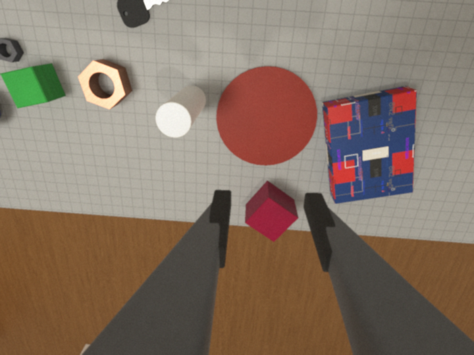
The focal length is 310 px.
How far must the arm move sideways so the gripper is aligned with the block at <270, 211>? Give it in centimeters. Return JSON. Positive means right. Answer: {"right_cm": 1.6}
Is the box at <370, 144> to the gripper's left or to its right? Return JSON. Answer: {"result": "right"}
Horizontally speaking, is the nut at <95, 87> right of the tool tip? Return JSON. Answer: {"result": false}
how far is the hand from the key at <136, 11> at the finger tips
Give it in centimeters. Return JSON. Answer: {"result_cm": 23.3}
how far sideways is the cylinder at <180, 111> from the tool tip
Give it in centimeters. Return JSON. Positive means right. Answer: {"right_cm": -6.0}
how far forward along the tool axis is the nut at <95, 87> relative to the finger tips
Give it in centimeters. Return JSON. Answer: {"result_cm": 18.3}
